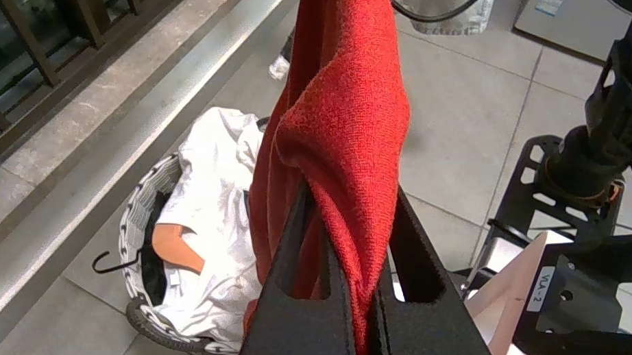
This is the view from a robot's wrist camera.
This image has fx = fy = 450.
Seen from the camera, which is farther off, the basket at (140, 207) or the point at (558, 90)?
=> the point at (558, 90)
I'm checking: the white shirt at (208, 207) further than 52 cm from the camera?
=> yes
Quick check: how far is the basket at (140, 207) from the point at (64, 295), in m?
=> 0.409 m
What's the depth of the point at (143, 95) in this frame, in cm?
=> 100.7 cm
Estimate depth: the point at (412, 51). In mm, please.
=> 1525 mm
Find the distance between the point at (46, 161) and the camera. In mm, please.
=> 855 mm
